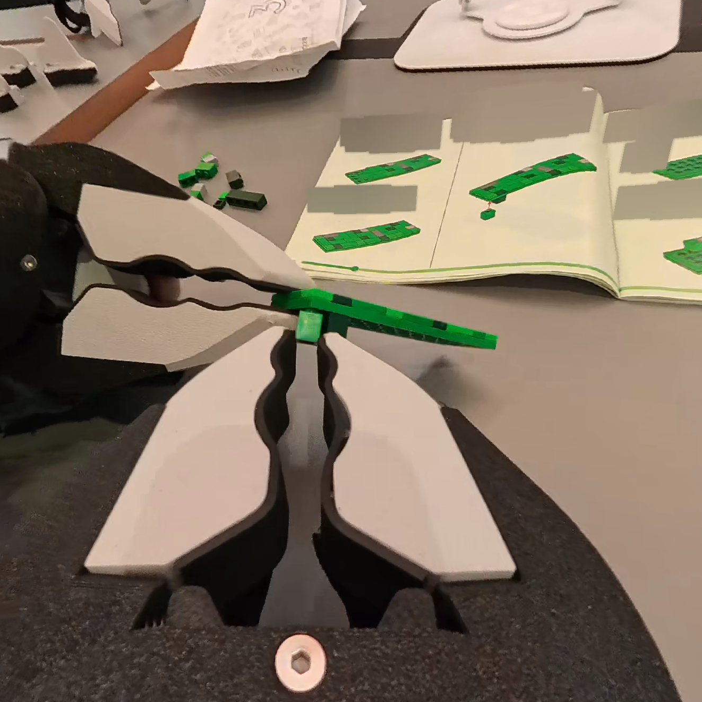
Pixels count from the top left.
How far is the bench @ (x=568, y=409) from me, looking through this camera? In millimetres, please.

Approximately 200 millimetres.

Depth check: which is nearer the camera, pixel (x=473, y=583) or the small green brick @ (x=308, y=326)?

Pixel (x=473, y=583) is closest.

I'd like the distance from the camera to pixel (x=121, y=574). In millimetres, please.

The depth is 58 millimetres.

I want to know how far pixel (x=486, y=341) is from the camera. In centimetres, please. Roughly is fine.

Around 18 centimetres.

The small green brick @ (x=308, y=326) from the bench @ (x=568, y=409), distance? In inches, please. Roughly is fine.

Somewhere around 5 inches.

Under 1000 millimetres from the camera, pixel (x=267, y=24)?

yes

